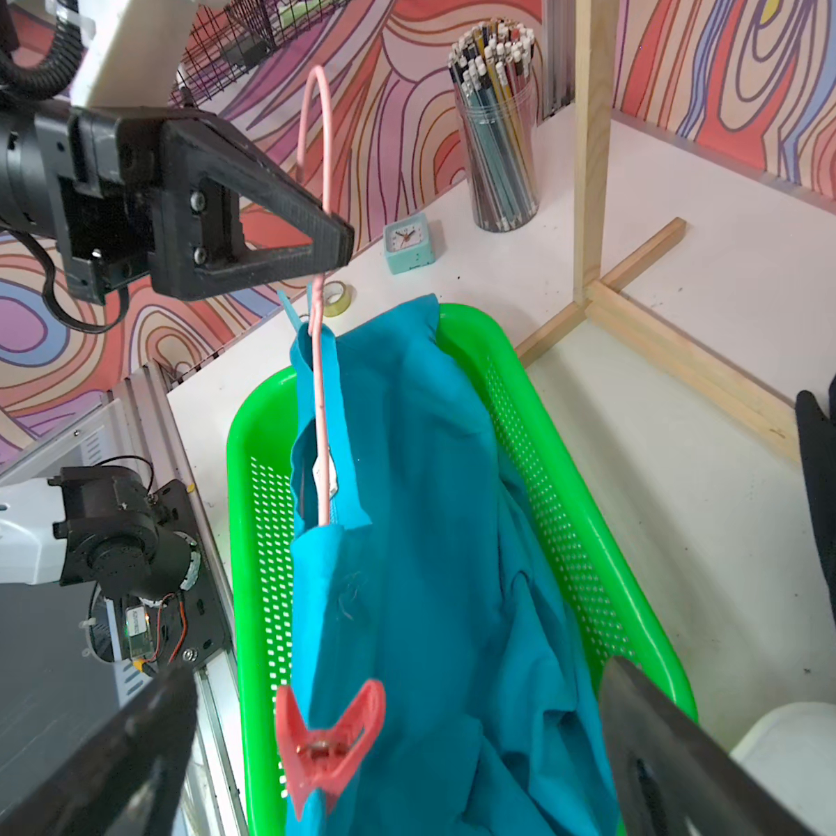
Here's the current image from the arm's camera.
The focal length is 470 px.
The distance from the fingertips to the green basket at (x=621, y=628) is 24.7 cm.
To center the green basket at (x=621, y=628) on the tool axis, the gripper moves 13.1 cm right and 15.1 cm down.
